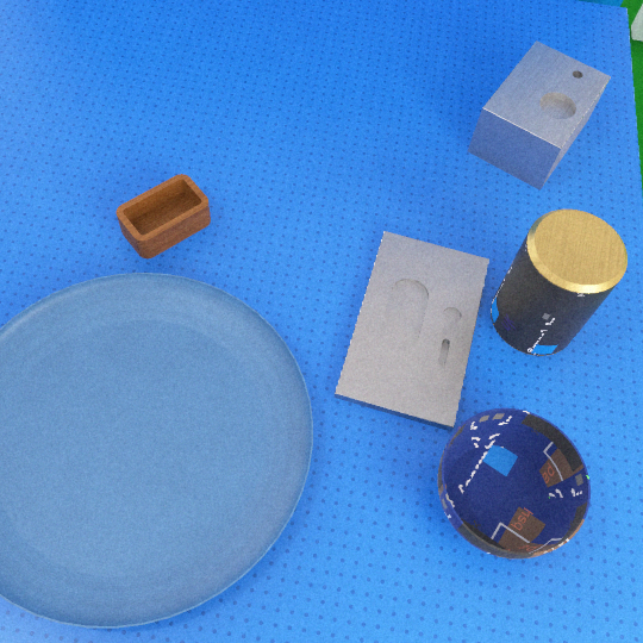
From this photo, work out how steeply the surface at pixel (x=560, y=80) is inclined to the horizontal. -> 0°
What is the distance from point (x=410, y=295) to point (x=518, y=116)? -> 196 millimetres
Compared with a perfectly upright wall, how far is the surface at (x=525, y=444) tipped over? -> 25°
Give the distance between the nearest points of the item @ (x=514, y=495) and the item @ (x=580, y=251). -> 72 millimetres
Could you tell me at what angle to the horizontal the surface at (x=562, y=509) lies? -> 68°
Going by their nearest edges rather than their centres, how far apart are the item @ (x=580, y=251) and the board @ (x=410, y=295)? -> 10 millimetres
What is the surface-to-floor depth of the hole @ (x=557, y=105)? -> 8 millimetres
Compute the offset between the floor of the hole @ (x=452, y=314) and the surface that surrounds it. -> 3 millimetres
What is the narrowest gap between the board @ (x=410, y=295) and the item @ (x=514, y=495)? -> 14 millimetres
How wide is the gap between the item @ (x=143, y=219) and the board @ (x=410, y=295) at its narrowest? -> 152 millimetres
